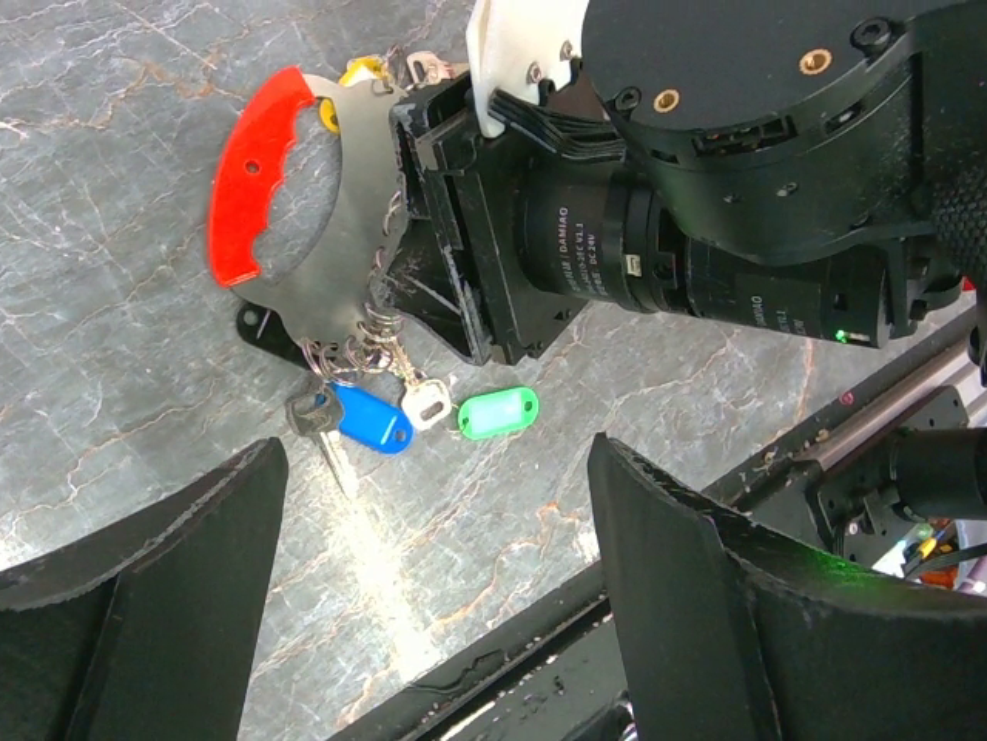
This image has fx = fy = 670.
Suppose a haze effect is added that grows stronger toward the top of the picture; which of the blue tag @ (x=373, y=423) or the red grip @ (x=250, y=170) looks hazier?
the red grip
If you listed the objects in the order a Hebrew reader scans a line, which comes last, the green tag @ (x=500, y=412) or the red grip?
the red grip
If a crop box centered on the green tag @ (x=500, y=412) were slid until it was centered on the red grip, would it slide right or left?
left
